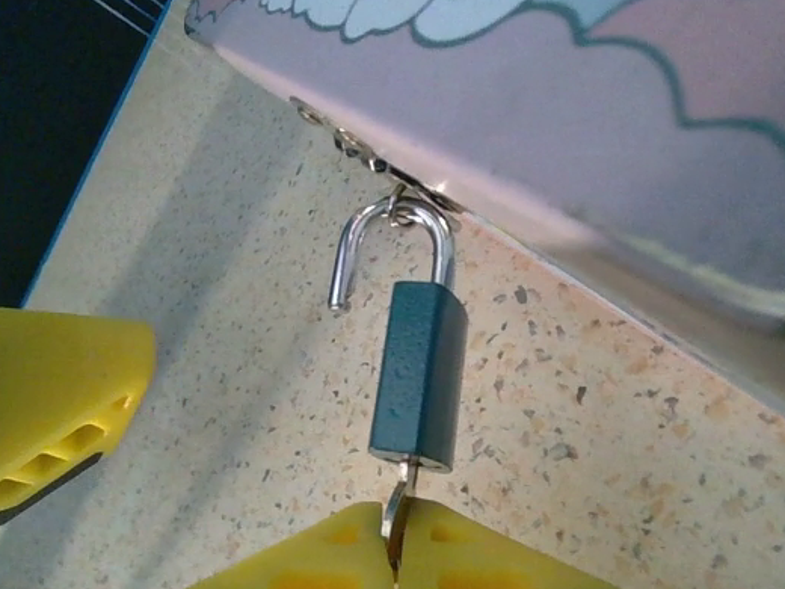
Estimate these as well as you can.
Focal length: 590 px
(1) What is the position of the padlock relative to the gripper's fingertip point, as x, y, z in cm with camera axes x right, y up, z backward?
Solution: (0.3, 2.7, 1.0)
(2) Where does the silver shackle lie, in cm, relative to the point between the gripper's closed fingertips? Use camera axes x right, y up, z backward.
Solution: (0.7, 4.6, -0.6)
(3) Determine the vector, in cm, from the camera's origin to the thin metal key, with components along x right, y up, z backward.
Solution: (0.2, -2.6, -8.5)
